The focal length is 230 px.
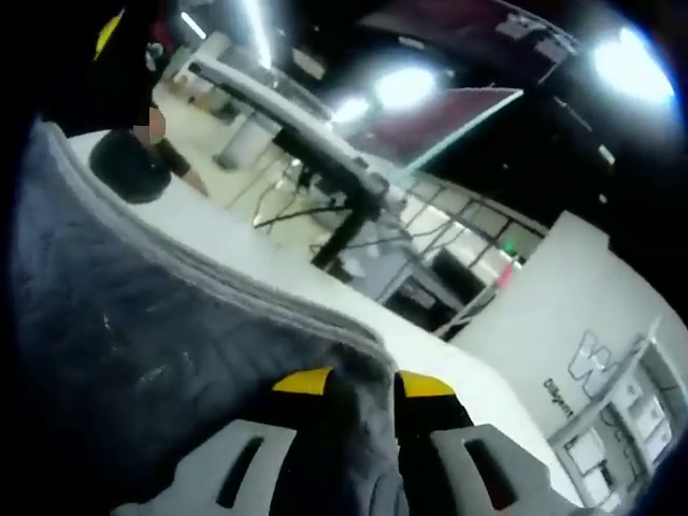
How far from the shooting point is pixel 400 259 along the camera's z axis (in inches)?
81.65

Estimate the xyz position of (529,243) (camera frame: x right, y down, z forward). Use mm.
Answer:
(2631, -379, 2788)

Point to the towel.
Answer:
[161, 355]

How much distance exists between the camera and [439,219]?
4306 millimetres

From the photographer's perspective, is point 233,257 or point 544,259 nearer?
point 233,257

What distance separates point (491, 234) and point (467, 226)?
1.743ft

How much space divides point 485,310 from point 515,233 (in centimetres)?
166.7

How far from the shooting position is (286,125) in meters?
0.169

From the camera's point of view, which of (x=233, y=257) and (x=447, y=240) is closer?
(x=233, y=257)

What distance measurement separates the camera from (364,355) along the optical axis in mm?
137

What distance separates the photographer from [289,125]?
0.556 ft

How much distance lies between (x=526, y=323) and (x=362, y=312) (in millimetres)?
2482

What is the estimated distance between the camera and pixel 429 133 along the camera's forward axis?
23.4 cm

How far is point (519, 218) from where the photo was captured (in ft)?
9.781

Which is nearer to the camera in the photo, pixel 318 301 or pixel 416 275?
pixel 318 301

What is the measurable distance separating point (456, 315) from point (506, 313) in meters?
0.603

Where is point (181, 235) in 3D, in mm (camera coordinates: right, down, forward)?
(-132, -24, 131)

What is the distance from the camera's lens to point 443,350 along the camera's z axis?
401 mm
